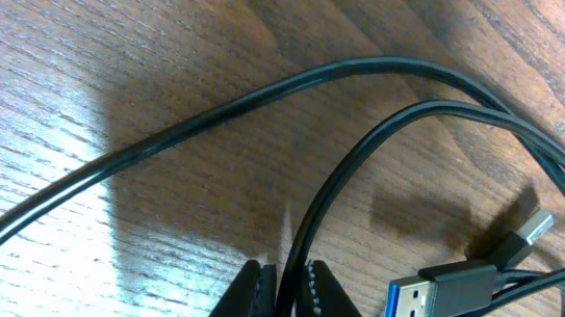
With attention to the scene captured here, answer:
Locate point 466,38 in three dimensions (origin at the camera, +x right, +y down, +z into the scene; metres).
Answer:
(0.057, -0.037, 0.103)

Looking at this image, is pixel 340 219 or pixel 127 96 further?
pixel 340 219

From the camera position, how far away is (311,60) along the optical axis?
0.094 m

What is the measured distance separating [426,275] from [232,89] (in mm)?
75

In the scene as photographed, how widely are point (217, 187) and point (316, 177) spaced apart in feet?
0.097

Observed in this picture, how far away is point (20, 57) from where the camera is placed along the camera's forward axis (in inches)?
3.07

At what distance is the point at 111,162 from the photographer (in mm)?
86

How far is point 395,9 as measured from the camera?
0.314 ft

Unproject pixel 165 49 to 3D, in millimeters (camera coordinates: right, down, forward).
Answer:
(-29, -27, 85)

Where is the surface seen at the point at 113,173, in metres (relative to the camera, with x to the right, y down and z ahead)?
(-0.044, 0.004, 0.087)

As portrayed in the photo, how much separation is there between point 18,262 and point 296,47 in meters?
0.094

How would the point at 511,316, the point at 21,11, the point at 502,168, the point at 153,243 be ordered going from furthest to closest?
the point at 511,316 > the point at 502,168 > the point at 153,243 > the point at 21,11

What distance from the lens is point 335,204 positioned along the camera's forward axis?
107 millimetres

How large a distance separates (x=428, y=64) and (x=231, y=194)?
2.76 inches

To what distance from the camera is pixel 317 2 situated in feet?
0.296

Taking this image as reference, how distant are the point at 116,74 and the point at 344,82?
0.061 metres

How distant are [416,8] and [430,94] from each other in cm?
2.6

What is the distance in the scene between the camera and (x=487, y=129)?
11.4cm

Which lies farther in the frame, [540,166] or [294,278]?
[540,166]

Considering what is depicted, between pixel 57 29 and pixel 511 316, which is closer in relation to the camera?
pixel 57 29

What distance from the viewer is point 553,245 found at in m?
0.136

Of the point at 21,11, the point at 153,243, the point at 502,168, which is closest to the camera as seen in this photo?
the point at 21,11

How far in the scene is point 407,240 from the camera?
11.8 centimetres
